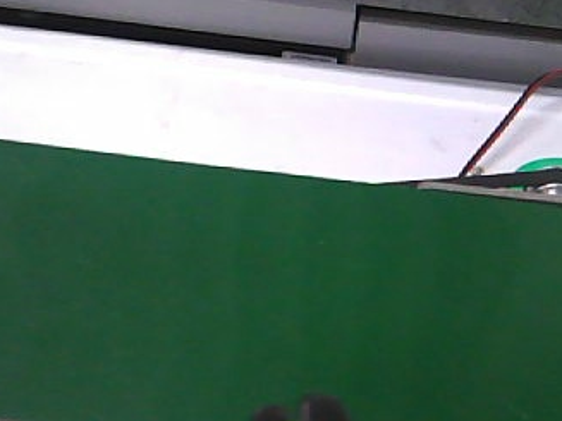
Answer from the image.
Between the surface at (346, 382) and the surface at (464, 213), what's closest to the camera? Going with the surface at (346, 382).
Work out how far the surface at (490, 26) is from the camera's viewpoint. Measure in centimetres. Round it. It's roughly 55 cm from the lens.
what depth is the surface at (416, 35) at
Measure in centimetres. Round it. Depth: 56 cm.
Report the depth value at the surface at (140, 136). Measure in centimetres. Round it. Somewhere near 52 cm.
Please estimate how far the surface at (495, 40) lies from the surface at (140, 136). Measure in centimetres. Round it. 24 cm or so.
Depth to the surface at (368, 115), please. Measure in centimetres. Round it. That's 54 cm.
